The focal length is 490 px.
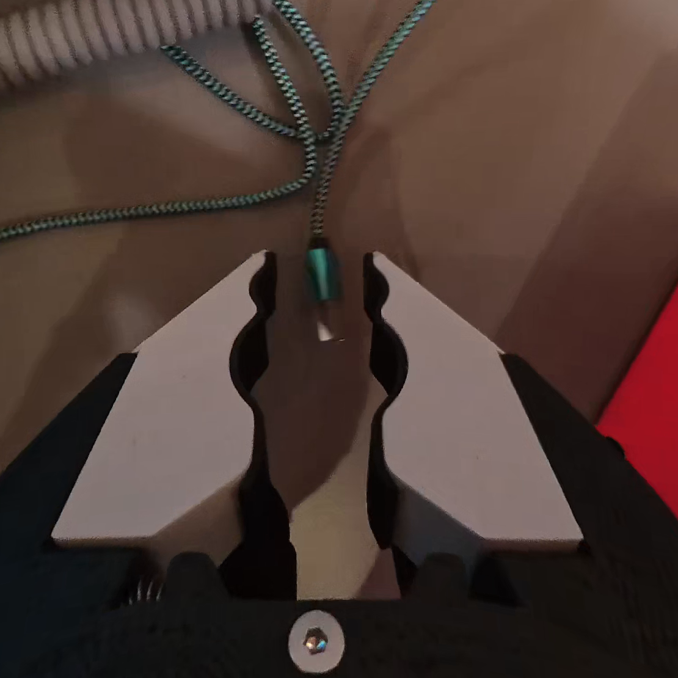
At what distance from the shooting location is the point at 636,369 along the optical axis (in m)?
0.185

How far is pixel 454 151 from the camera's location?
0.164 meters

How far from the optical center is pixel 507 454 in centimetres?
7.7

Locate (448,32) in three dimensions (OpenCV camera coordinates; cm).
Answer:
(3.6, -10.2, 15.5)

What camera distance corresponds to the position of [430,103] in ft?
0.523

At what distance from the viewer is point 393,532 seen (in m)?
0.078

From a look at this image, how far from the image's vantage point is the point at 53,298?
15.1 centimetres

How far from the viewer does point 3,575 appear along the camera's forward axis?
6.1 centimetres

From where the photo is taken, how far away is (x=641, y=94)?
0.563 ft

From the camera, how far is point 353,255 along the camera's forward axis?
0.166 metres
